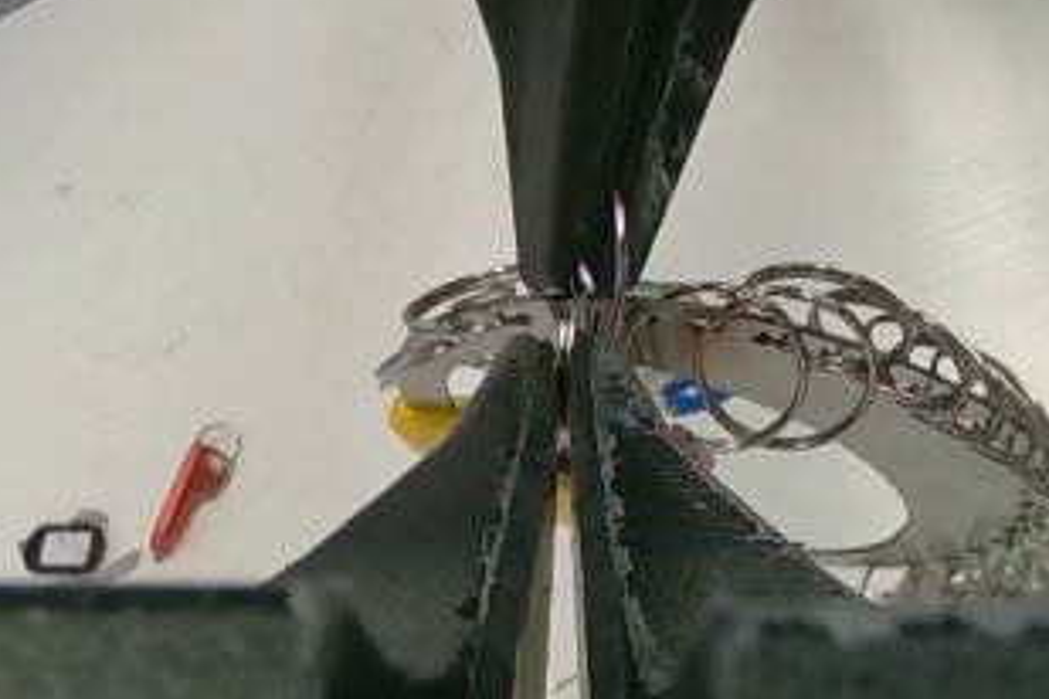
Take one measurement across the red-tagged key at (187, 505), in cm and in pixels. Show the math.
True span ~ 5.8 cm
Edges: (162, 556), (226, 429)
Span in the image = sqrt((226 - 162)**2 + (556 - 429)**2) = 142 px
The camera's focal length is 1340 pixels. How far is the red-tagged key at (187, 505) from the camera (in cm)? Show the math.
Depth = focal length * true span / span in the image = 1340 * 5.8 / 142 = 54.7 cm
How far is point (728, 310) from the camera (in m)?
0.164
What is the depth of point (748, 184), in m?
0.512
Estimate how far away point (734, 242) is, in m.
0.502
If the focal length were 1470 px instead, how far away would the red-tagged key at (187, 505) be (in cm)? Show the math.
Depth = focal length * true span / span in the image = 1470 * 5.8 / 142 = 60.0 cm
